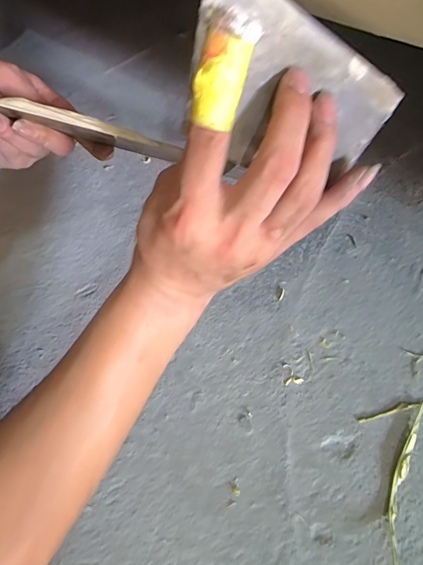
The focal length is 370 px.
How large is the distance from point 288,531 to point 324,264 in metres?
0.25

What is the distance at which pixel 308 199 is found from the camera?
18.5 cm

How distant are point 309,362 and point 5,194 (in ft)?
1.49

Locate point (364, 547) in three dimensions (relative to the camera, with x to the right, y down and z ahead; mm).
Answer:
(113, 196, 274)

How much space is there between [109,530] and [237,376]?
0.520ft

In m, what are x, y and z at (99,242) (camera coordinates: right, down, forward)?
(-0.135, -0.049, 0.453)

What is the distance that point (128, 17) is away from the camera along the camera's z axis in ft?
2.94

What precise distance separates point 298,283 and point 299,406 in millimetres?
129

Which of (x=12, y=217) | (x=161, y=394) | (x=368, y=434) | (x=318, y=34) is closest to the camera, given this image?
(x=318, y=34)

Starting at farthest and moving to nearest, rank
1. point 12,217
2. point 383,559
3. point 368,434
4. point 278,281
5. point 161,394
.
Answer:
point 12,217 → point 278,281 → point 161,394 → point 368,434 → point 383,559

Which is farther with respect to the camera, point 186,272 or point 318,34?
point 186,272

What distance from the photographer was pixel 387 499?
28.8 centimetres

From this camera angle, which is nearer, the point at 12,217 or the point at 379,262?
the point at 379,262

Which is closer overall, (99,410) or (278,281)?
(99,410)

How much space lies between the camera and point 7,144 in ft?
0.99

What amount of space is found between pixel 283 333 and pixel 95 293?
0.688 feet

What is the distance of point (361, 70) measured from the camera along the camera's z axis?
187 mm

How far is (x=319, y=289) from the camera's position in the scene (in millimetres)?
393

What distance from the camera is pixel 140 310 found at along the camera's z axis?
0.24 meters

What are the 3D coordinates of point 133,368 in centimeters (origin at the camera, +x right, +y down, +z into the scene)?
(-5.0, 5.4, 23.7)

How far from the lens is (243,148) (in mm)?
196

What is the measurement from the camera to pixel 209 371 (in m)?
0.36

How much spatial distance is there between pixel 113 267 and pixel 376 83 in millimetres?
325
